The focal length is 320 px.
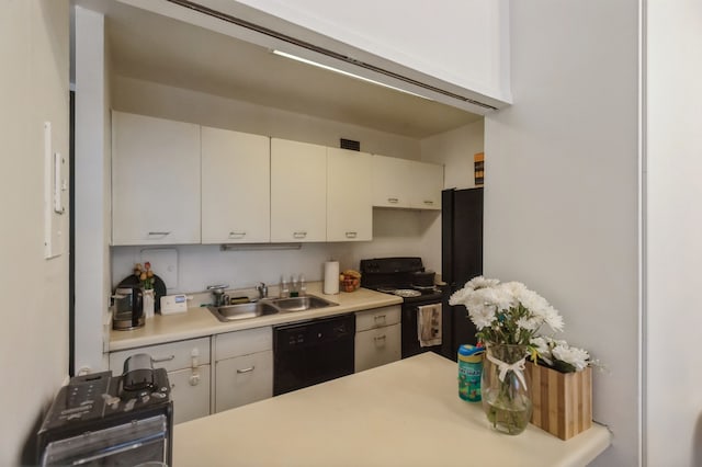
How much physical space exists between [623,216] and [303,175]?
2.08m

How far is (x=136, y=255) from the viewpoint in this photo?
224 cm

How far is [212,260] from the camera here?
2.53m

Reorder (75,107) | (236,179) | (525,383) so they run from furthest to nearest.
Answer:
(236,179), (75,107), (525,383)

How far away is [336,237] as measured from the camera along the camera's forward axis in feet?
9.09

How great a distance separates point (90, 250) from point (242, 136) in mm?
1263

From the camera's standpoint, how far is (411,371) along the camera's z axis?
1.32 m

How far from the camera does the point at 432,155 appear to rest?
3682 mm

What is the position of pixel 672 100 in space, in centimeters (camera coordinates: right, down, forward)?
(103, -43, 103)

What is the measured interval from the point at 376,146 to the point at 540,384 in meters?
2.87

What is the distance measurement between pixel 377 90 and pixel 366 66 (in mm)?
1545

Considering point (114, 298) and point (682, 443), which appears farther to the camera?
point (114, 298)

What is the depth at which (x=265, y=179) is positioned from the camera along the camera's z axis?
242 centimetres

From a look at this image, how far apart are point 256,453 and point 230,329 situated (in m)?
1.24

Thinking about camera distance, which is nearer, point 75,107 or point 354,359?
point 75,107

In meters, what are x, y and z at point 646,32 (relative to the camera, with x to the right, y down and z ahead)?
(0.82, -0.56, 0.90)

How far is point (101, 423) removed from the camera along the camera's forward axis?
0.63 m

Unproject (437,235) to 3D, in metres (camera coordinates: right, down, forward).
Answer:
(0.96, 0.02, 3.61)

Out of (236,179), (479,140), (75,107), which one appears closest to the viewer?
(75,107)

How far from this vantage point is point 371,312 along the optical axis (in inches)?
103

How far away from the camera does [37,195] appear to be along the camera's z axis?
2.21 feet

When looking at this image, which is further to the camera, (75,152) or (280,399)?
(75,152)

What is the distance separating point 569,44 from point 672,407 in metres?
1.23
